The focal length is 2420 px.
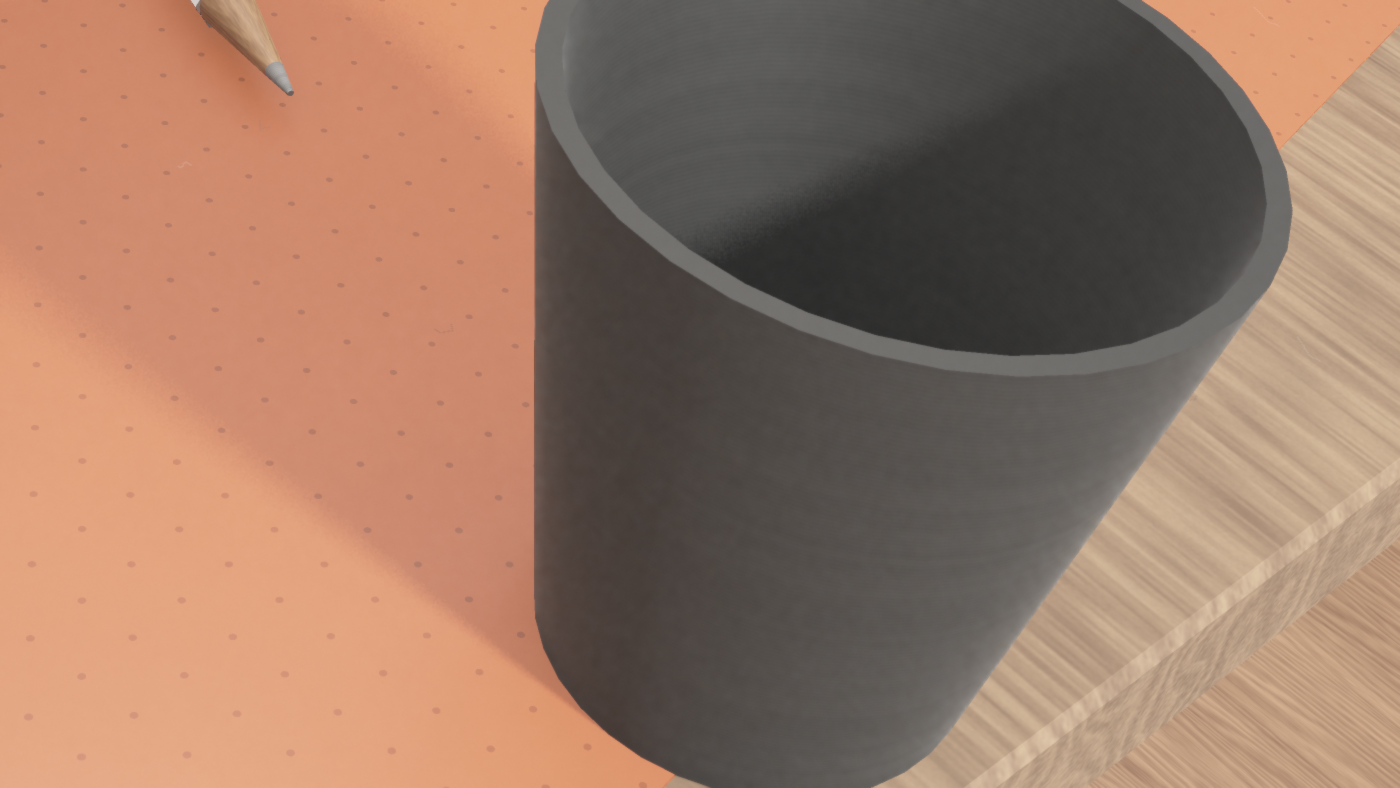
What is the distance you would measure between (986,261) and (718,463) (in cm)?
7.5

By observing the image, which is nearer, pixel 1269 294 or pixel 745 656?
pixel 745 656

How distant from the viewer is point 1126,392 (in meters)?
0.25

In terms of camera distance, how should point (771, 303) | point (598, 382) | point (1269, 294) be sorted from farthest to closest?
point (1269, 294), point (598, 382), point (771, 303)

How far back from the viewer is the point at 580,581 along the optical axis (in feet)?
0.96

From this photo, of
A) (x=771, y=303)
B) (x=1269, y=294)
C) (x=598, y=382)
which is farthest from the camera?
(x=1269, y=294)

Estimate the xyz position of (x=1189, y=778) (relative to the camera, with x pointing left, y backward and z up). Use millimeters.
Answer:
(-276, -1364, -217)

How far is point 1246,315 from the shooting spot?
0.851ft

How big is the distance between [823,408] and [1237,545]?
133mm

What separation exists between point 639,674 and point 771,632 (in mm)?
24

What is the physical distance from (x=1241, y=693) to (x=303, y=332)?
114.8 cm

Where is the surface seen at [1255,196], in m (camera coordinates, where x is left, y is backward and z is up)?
(-0.063, -0.275, 0.022)

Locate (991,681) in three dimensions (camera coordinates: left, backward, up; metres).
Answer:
(-0.040, -0.329, -0.039)

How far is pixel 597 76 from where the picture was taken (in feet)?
0.94

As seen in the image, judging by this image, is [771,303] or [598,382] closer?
[771,303]

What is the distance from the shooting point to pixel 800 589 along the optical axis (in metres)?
0.27

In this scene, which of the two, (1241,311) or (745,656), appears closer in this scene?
(1241,311)

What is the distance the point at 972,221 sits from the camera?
0.32m

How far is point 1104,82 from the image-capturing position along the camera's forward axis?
300mm

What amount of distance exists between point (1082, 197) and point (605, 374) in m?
0.08

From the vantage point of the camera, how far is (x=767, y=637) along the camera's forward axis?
27.8 centimetres

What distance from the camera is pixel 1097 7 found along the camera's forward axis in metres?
0.30

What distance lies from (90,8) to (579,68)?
14.9 cm
